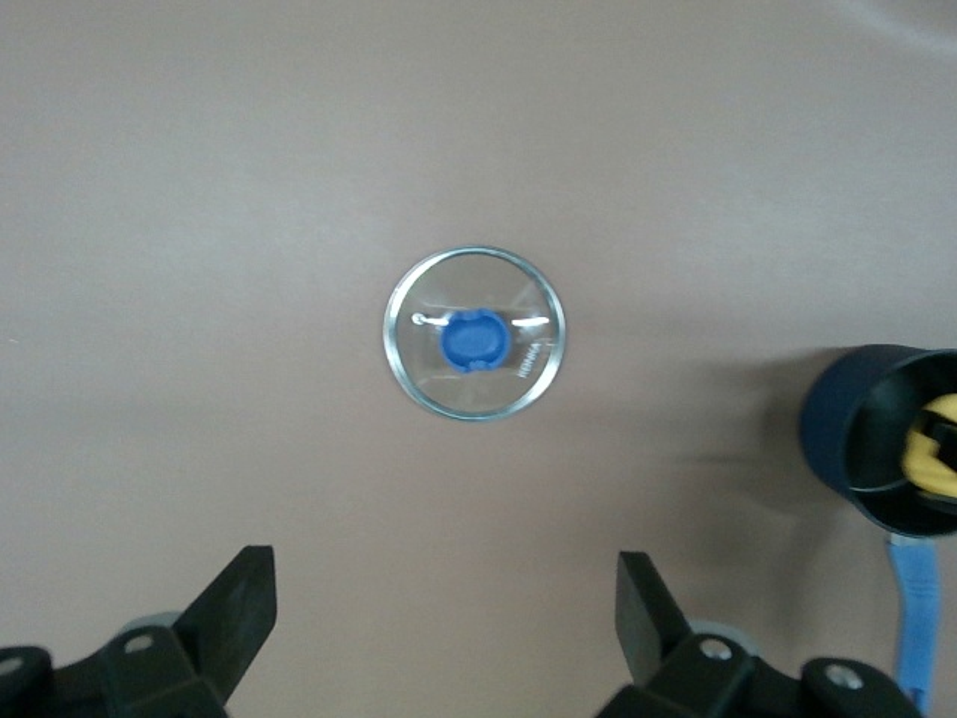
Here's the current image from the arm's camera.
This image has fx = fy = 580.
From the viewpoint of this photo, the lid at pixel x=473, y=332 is 0.508 m away.
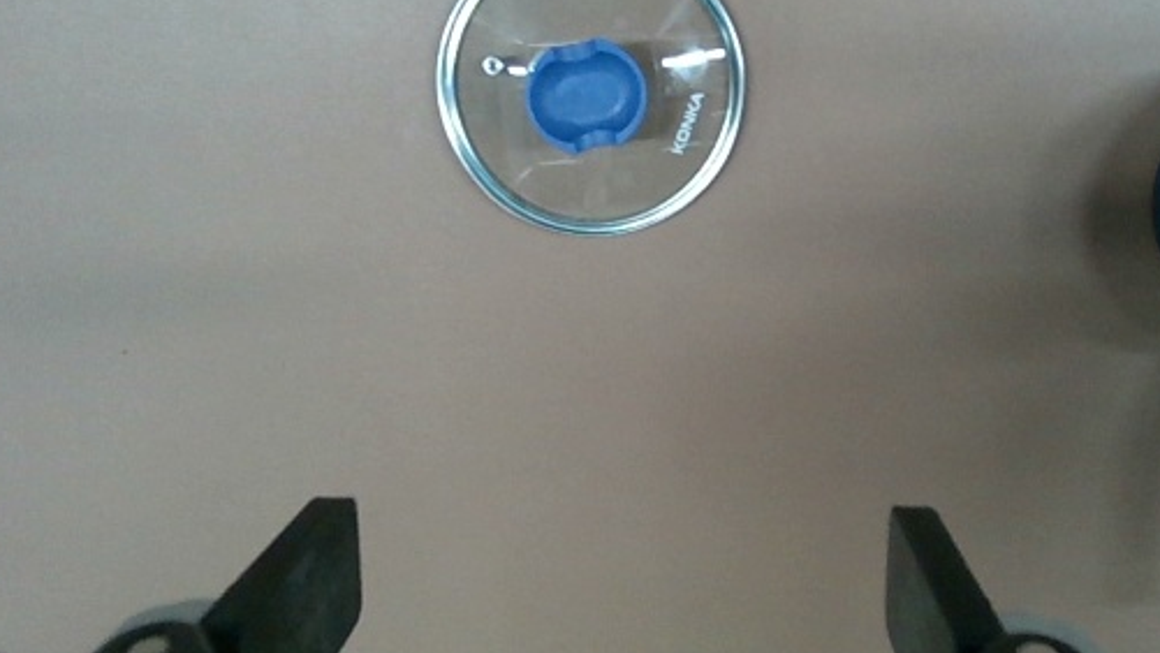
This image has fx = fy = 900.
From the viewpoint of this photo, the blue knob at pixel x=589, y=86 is 0.462 m away.
